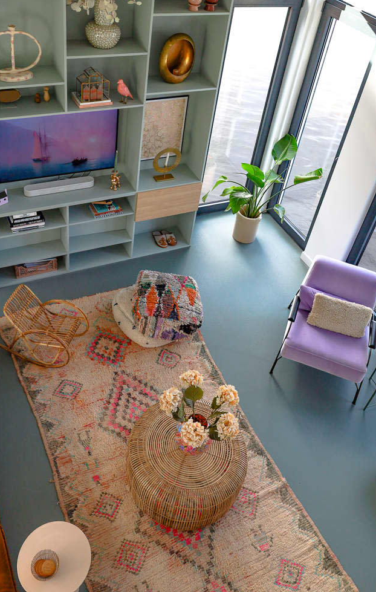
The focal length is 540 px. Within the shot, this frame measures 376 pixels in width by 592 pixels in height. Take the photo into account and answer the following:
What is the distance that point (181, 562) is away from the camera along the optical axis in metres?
3.28

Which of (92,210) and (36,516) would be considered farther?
(92,210)

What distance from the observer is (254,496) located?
3.66 meters

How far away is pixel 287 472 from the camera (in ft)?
12.6

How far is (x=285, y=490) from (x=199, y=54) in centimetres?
362

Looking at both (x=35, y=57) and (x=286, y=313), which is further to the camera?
(x=286, y=313)

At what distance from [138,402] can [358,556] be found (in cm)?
179

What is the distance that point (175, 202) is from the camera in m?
5.11

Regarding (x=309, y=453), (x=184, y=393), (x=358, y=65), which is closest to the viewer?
(x=184, y=393)

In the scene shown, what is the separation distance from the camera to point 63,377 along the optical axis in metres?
4.14

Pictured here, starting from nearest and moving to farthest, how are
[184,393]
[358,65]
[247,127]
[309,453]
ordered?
[184,393] < [309,453] < [358,65] < [247,127]

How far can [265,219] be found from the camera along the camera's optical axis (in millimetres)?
6206

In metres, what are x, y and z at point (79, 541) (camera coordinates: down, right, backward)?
(1.33, -0.59, -2.93)

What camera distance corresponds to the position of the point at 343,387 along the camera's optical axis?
4520mm

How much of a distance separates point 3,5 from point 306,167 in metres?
3.28

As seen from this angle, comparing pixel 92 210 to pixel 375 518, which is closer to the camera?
pixel 375 518

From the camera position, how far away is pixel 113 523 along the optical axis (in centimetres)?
338

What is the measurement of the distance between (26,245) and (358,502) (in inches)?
136

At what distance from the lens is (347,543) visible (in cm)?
353

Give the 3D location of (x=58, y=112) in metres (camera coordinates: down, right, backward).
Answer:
(-1.40, -0.99, -4.09)

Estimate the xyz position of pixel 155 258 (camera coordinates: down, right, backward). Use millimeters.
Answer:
(-371, -326, -5341)

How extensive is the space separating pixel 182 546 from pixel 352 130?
11.9ft

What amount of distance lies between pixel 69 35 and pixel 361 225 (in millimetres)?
2936
